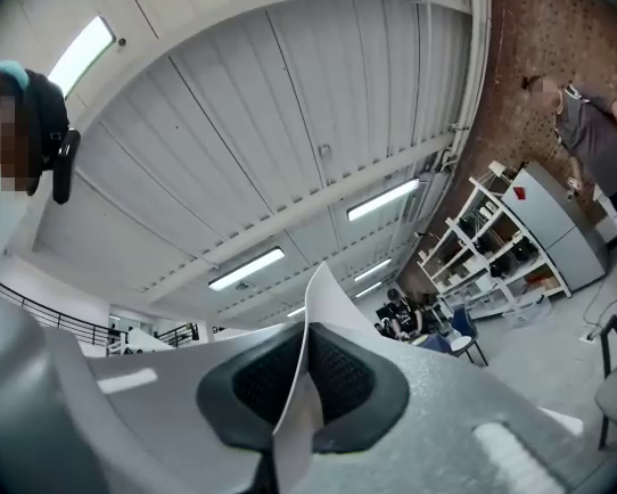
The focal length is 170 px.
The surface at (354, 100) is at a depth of 1324 mm.
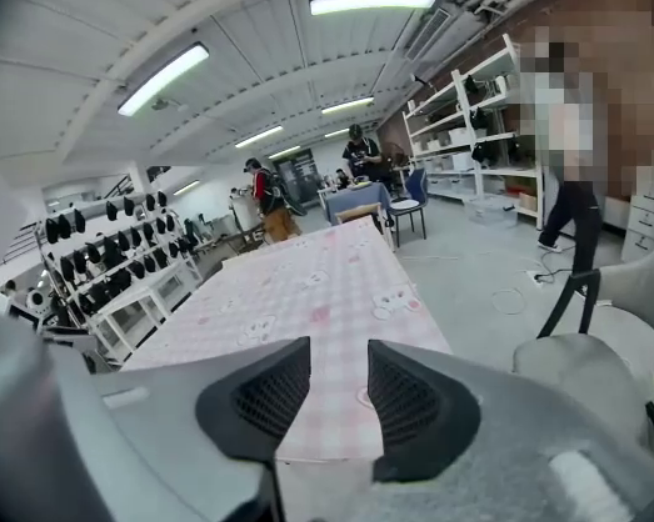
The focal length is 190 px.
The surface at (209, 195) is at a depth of 4717 mm.
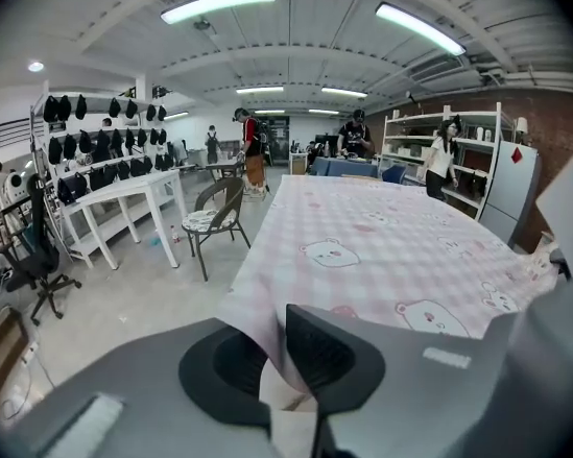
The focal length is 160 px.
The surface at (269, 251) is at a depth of 223 mm.
